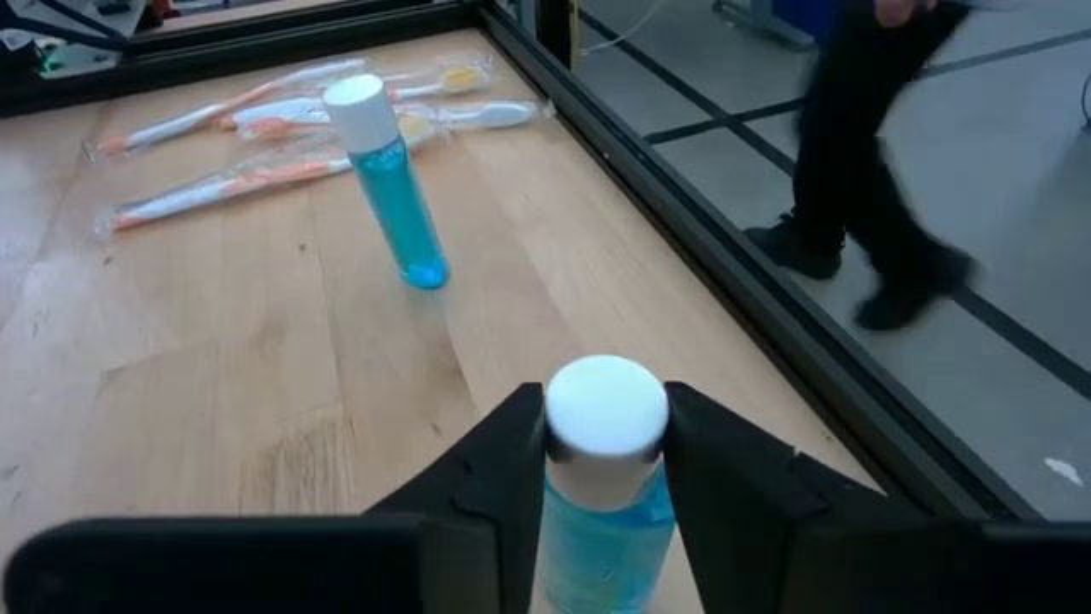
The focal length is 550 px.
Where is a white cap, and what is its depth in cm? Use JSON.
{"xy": [604, 393], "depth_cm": 9.7}
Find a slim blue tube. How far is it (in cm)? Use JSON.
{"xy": [384, 167], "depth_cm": 20.9}
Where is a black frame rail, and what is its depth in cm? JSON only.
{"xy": [917, 459], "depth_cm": 16.4}
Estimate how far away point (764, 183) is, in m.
1.693
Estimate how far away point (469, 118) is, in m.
0.342
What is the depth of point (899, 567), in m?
0.043
